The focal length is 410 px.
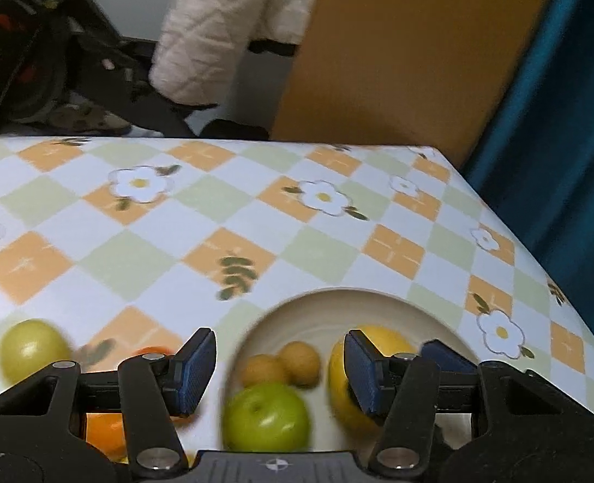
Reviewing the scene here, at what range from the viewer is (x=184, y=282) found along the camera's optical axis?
292 millimetres

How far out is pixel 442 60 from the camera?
538 mm

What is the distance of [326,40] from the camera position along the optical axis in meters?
0.55

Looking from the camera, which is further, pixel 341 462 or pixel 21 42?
pixel 21 42

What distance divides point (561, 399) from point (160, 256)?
0.28m

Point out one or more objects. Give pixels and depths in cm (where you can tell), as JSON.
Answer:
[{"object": "yellow-green fruit", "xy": [27, 348], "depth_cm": 17.4}, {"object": "green apple", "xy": [267, 419], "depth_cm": 18.6}, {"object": "plate", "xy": [342, 304], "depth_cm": 29.4}, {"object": "lemon", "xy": [344, 391]}]

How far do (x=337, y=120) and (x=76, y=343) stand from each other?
1.709 feet

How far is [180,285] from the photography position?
0.29m

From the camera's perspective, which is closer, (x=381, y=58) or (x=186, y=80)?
(x=381, y=58)

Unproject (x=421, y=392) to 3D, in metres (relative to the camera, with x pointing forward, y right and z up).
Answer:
(0.086, 0.029, -0.034)

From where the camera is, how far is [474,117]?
0.59 metres

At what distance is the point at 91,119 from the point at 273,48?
76.0cm

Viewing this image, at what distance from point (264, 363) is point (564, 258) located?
508mm

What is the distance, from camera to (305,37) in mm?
553

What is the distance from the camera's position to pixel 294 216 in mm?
385

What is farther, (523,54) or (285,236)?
(523,54)

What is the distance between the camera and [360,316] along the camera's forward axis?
29.8cm

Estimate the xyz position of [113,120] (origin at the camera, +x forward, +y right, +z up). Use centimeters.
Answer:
(120.4, -60.1, 39.8)
